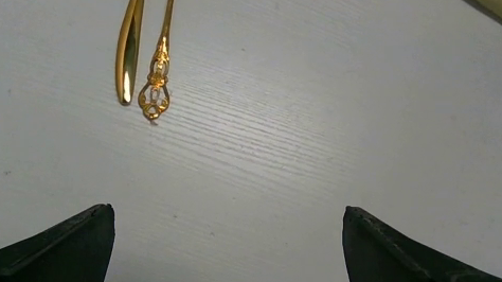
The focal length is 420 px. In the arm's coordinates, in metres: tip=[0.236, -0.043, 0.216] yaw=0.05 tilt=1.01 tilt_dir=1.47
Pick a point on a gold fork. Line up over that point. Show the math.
Gold fork: at (167, 16)
Spot straight below the gripper: (179, 214)
Offset right in the image ~ -0.015 m
Offset up in the image ~ 0.168 m
Image right, in the arm's axes = (cos(yaw), sin(yaw)) = (cos(0.05), sin(0.05)) = (0.999, 0.050)
Image up, in the arm's axes = (-sin(yaw), cos(yaw)) = (-0.050, 0.999)
Move = offset right * image right + offset up * image up = -0.015 * (0.999, 0.050) + 0.168 * (-0.050, 0.999) = (-0.023, 0.167) m
New position = tip + move = (0.236, -0.043) + (-0.023, 0.167) = (0.213, 0.124) m
Length of the move = sqrt((-0.023)**2 + 0.167**2) = 0.169 m
Lined up already (within 0.02 m)? 0.169 >= 0.02, so no
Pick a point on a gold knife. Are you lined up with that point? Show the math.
Gold knife: at (129, 27)
Spot straight below the gripper: (179, 214)
Offset right in the image ~ -0.045 m
Offset up in the image ~ 0.156 m
Image right, in the arm's axes = (cos(yaw), sin(yaw)) = (cos(0.05), sin(0.05)) = (0.999, 0.050)
Image up, in the arm's axes = (-sin(yaw), cos(yaw)) = (-0.050, 0.999)
Move = offset right * image right + offset up * image up = -0.045 * (0.999, 0.050) + 0.156 * (-0.050, 0.999) = (-0.053, 0.154) m
New position = tip + move = (0.236, -0.043) + (-0.053, 0.154) = (0.183, 0.111) m
Length of the move = sqrt((-0.053)**2 + 0.154**2) = 0.163 m
Lined up (within 0.02 m)? 0.163 >= 0.02, so no
